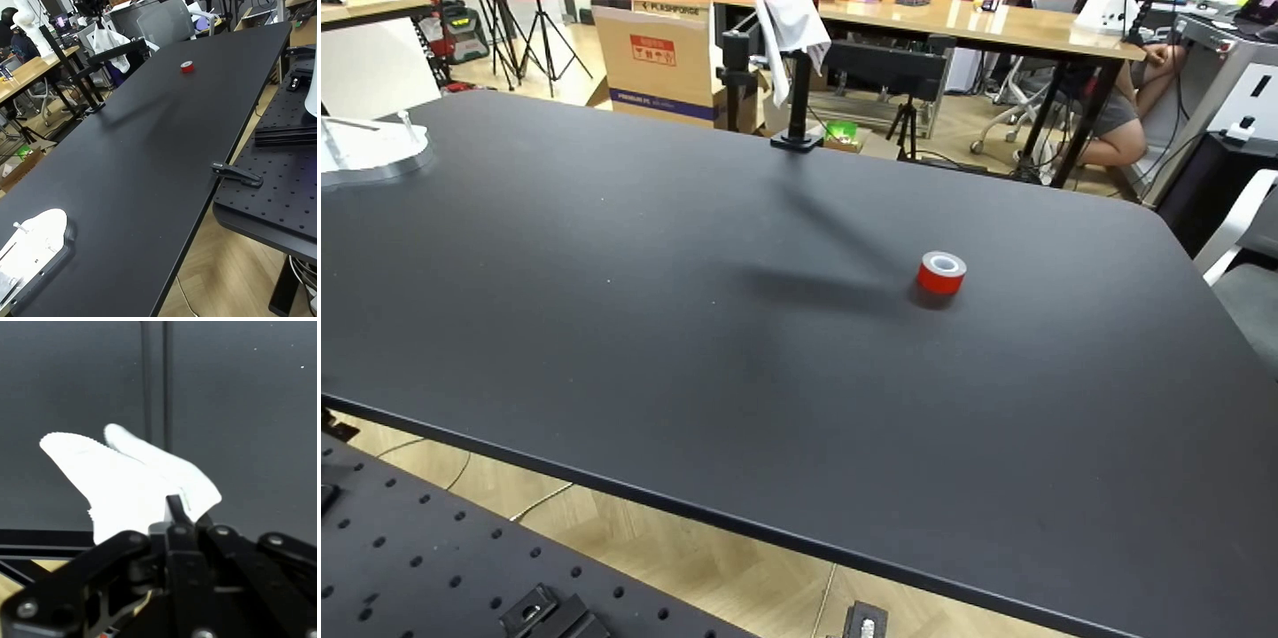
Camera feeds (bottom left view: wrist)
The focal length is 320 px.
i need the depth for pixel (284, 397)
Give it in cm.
45.9

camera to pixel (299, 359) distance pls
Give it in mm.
438

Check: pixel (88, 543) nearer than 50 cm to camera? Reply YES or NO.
YES

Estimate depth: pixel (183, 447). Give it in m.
0.480

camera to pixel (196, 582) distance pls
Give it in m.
0.091

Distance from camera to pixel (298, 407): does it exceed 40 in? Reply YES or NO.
NO

